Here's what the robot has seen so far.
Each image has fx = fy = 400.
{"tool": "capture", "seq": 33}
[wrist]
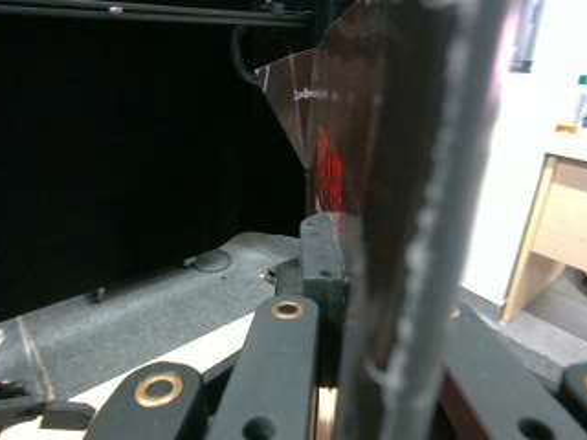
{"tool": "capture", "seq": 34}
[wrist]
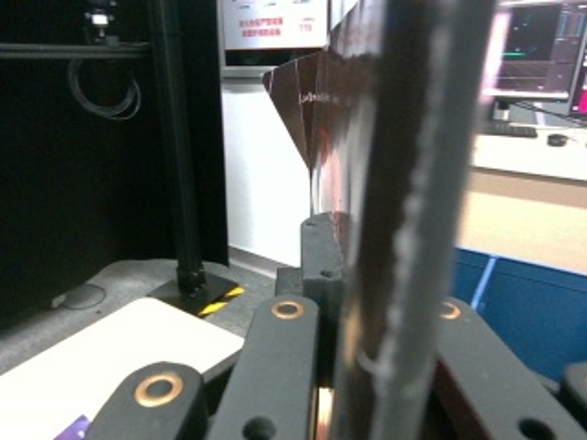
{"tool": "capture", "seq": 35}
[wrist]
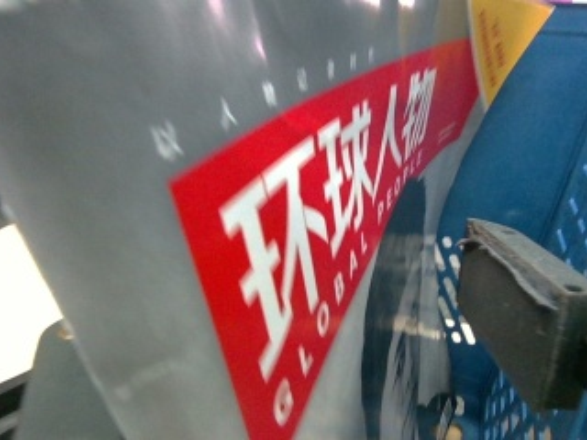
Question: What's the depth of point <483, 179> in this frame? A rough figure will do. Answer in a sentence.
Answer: I'd estimate 0.2 m.

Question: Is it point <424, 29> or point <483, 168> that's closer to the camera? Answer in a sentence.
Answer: Point <424, 29> is closest.

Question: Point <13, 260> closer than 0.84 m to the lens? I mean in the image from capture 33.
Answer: no

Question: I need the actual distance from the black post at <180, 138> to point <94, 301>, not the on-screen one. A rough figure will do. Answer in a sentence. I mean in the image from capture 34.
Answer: They're about 0.8 m apart.

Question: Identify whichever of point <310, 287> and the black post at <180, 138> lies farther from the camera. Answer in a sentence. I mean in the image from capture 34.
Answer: The black post at <180, 138> lies farther out.

